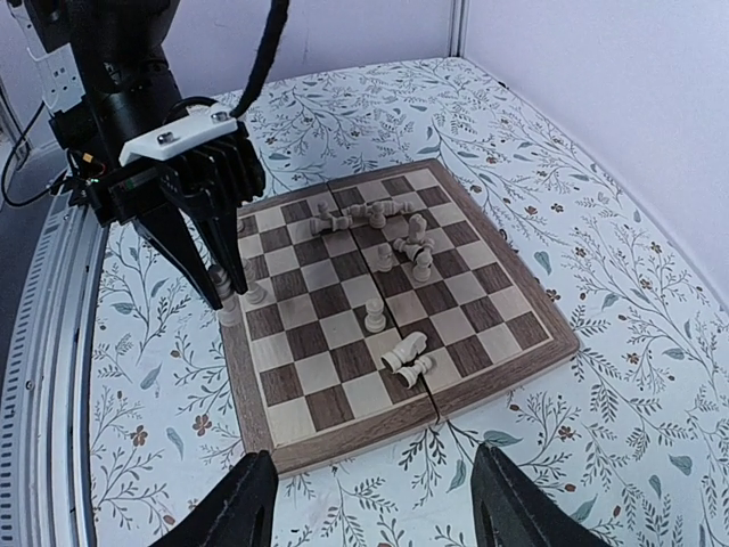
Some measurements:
Question: Where's the board at (317,398) relative to the claw, left or right?
[a] left
[b] right
Answer: a

Question: If the end effector travels 11 centimetres straight along where it's pointed, does it stop short of the board at (317,398)?
[a] Yes
[b] No
Answer: a

Question: Relative to the gripper, how far over to the left or right is the pawn at (376,319) in centimeters?
Answer: Right 0.8 centimetres.

Question: Give the along-axis distance from the fingertip plane to the pawn at (376,319).
[a] 55.0 centimetres
[b] 27.9 centimetres
[c] 39.2 centimetres
[d] 19.9 centimetres
Answer: d

